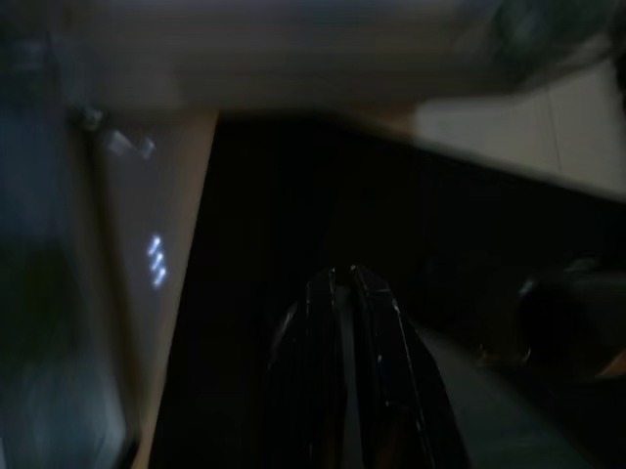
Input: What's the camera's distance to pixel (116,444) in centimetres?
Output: 52.7
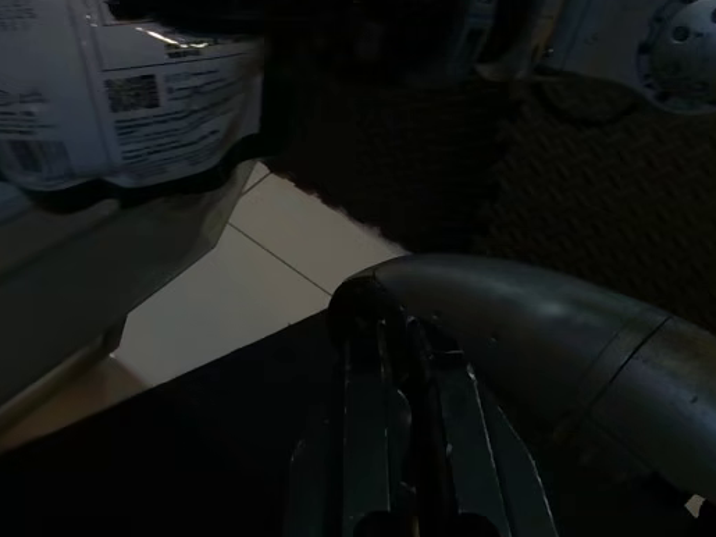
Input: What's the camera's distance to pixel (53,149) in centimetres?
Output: 18.1
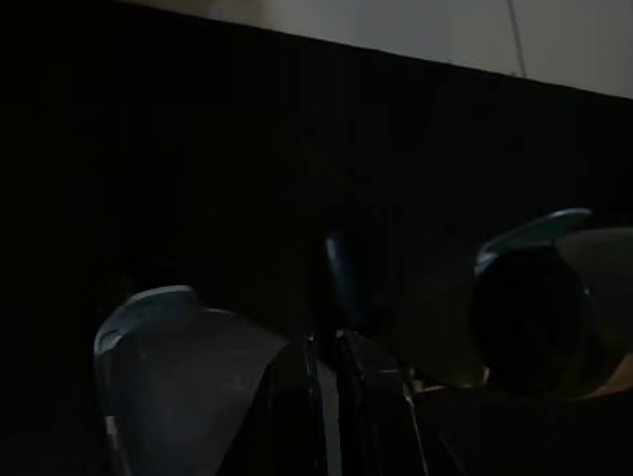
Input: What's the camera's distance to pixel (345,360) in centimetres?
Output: 9.5
